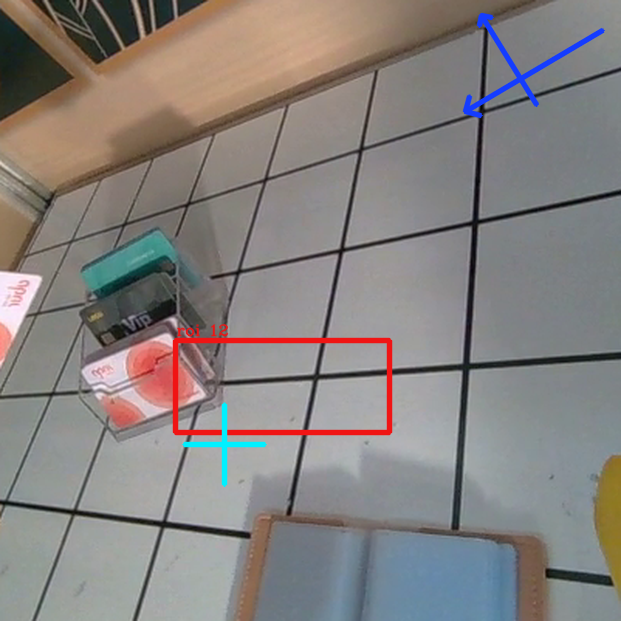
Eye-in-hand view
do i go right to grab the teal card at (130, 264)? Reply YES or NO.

NO

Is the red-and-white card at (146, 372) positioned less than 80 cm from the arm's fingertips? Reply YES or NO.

YES

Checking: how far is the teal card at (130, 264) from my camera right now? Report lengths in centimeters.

Around 48 cm

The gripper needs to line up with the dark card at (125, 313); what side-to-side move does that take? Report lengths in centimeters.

12 cm to the left

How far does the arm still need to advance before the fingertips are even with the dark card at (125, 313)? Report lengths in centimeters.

Around 34 cm

